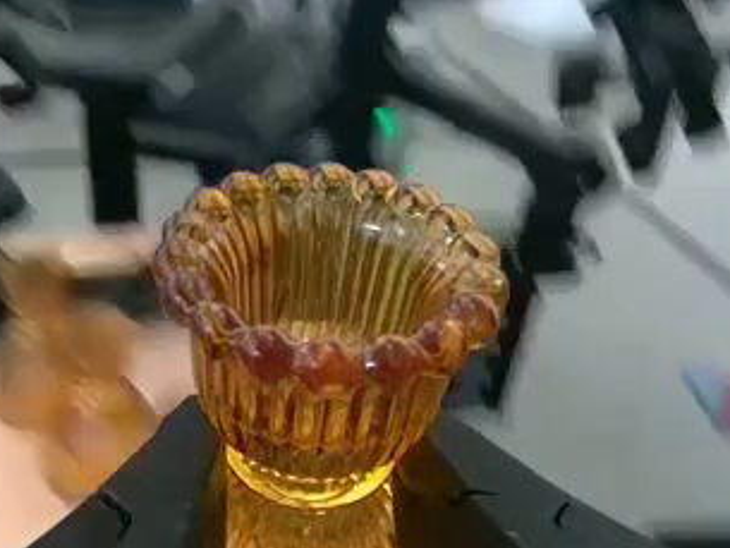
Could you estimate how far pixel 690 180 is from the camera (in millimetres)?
3198

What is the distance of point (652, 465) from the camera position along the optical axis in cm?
189.4

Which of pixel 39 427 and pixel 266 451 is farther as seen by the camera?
pixel 39 427

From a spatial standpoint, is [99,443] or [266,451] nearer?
[266,451]

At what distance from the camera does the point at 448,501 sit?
0.08m

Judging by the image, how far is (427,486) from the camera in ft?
0.29

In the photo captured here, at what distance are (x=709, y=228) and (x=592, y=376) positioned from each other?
40.69 inches

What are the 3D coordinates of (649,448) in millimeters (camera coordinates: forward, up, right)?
(1940, -414, 660)

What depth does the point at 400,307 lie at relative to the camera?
0.329 feet

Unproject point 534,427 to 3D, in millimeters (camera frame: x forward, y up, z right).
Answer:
(1935, -369, 398)

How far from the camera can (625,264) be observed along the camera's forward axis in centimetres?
265.9

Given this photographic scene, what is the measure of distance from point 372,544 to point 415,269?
36mm

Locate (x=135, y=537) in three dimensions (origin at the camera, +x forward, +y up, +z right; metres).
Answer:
(0.064, -0.023, -0.020)

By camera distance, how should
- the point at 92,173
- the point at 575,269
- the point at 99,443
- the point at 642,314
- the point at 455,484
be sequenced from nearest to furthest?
the point at 455,484 → the point at 99,443 → the point at 575,269 → the point at 92,173 → the point at 642,314

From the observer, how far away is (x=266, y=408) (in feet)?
0.26

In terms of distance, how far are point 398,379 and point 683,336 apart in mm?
2445

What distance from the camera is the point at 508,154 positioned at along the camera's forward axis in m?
0.86

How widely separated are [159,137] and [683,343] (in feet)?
5.91

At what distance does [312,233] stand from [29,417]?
372 mm

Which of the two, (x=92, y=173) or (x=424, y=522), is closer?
(x=424, y=522)

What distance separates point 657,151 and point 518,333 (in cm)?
24.6

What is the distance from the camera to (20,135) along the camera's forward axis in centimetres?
300.4

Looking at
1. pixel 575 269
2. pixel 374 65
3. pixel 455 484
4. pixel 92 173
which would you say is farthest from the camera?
pixel 92 173
